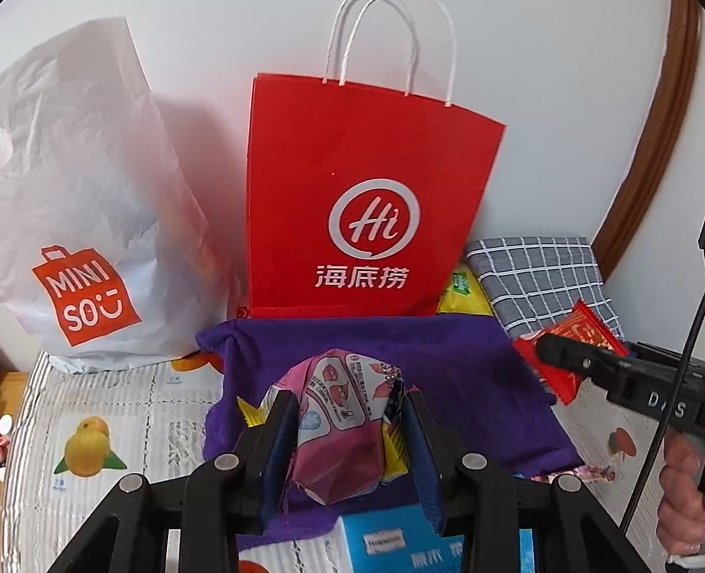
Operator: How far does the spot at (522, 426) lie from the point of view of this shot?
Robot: 30.5 cm
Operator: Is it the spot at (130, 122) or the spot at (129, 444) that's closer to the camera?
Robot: the spot at (130, 122)
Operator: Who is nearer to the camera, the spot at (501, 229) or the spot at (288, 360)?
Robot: the spot at (288, 360)
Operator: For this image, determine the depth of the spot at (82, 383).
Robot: 25.3 cm
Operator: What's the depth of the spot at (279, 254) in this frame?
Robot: 29.4 cm
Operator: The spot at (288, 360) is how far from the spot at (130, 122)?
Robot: 26.8 cm
